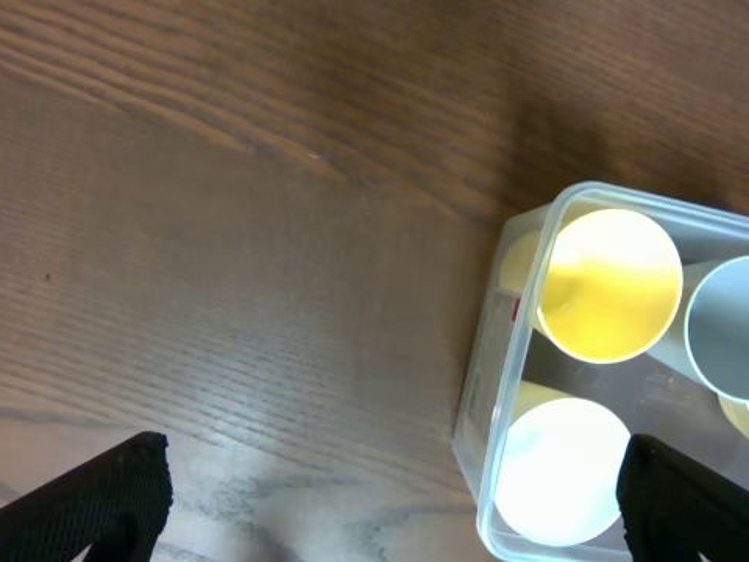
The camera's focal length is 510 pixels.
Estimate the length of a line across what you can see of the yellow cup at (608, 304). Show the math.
Real span ≈ 7.9 cm
Edges: (594, 363), (631, 211)
Apparent span = √((631 - 594)² + (363 - 211)²) = 156 px
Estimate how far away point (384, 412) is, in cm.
32.9
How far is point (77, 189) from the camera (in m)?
0.30
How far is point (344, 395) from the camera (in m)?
0.33
